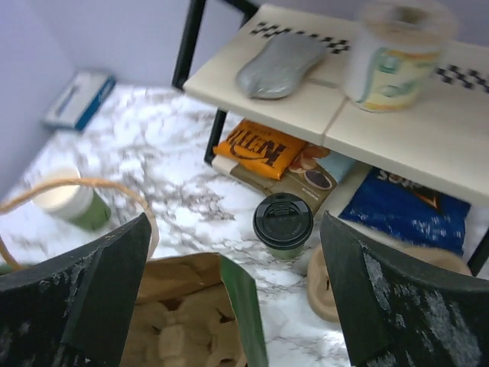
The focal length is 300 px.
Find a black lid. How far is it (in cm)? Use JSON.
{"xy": [283, 217], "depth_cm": 44.4}
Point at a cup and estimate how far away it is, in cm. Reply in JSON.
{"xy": [79, 206], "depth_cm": 51.3}
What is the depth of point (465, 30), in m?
0.419
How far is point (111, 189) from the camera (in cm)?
66.5
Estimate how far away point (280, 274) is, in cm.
51.7
